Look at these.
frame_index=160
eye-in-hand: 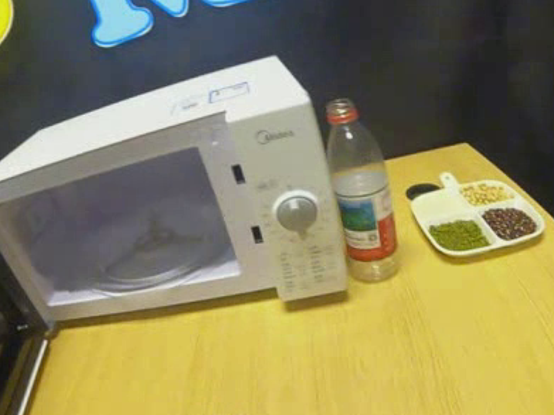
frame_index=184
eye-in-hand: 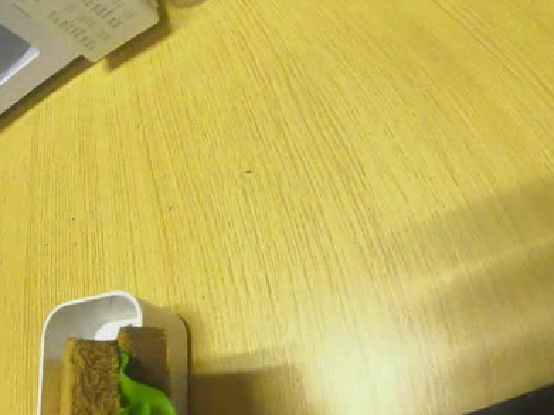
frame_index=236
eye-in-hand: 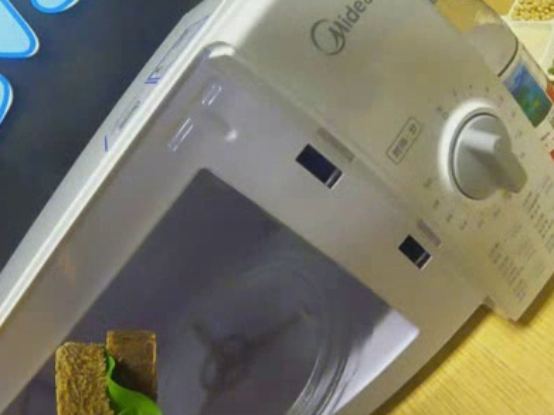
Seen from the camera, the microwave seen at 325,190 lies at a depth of 18.9 cm.
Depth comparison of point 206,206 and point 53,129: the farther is point 53,129.
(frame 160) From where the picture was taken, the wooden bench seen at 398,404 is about 35.8 cm away.
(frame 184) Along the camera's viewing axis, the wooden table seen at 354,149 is 26.5 cm out.
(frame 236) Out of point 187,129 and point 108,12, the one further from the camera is point 108,12.
